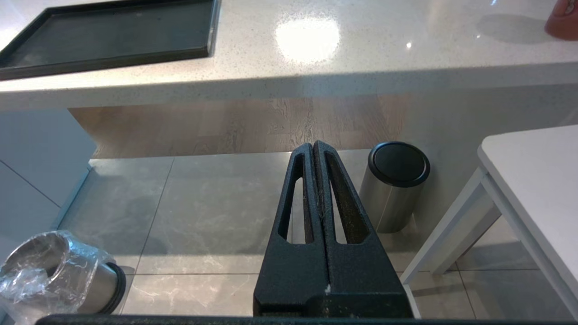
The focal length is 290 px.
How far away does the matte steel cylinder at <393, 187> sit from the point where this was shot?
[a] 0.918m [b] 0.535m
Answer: a
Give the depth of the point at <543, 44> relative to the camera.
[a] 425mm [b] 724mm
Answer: a
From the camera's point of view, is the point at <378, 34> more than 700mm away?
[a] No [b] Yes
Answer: a
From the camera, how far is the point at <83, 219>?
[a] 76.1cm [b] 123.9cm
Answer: b
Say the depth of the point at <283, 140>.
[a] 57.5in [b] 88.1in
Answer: a
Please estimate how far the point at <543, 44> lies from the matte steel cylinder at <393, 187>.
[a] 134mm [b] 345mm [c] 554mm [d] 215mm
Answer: c
